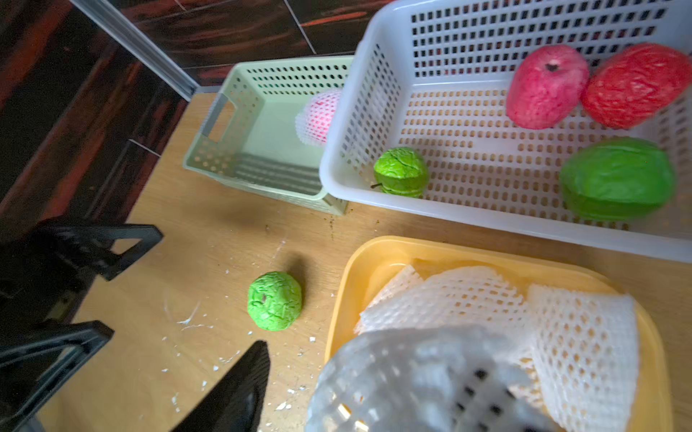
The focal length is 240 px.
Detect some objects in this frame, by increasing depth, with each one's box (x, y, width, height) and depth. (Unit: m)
- white foam net: [529, 285, 110, 147], 0.179 m
- large green fruit: [560, 137, 116, 84], 0.197 m
- pink fruit: [506, 45, 83, 85], 0.244 m
- large green fruit: [374, 147, 55, 51], 0.272 m
- small green fruit: [248, 271, 54, 60], 0.293 m
- white foam net: [295, 89, 47, 58], 0.360 m
- white plastic basket: [320, 0, 372, 262], 0.367 m
- green plastic basket: [183, 56, 170, 159], 0.468 m

